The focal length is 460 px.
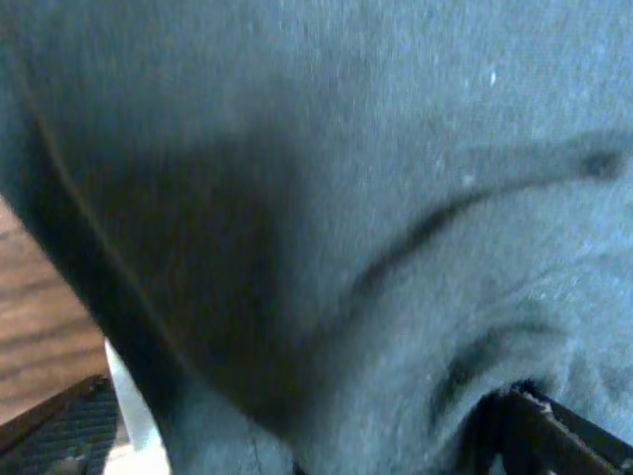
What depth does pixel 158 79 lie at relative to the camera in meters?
0.08

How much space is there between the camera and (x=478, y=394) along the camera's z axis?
85mm

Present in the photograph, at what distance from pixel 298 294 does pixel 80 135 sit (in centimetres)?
4.7

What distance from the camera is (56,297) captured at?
0.290ft

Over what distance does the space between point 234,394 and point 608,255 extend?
0.262 ft

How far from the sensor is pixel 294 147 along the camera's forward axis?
82mm

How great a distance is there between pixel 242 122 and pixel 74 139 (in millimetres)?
30

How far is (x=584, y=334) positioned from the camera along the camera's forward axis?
0.309 feet

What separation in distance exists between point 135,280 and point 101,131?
1.07 inches

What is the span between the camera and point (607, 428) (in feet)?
0.32

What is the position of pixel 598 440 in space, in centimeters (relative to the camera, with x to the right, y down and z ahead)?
(4.3, 3.1, 6.9)

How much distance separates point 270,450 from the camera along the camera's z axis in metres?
0.09

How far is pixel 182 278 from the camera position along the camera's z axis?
0.268 ft

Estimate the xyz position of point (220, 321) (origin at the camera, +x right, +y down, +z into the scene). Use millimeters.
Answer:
(-18, 15, 83)

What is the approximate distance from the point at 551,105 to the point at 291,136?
0.179 feet

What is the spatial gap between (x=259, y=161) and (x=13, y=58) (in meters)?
0.05

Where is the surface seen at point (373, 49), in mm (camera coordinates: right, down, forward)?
(10, -35, 84)

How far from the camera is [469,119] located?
90 millimetres
